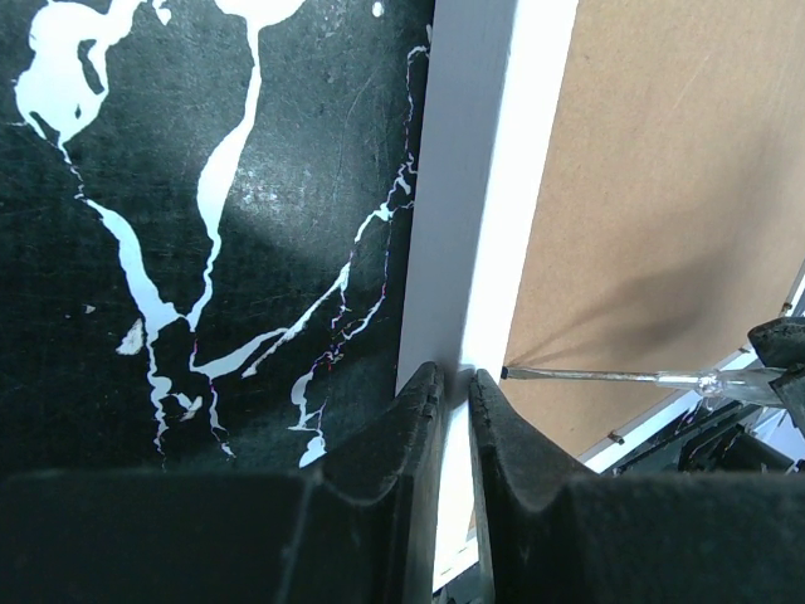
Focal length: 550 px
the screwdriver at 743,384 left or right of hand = right
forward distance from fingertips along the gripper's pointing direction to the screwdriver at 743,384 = 1.6 centimeters
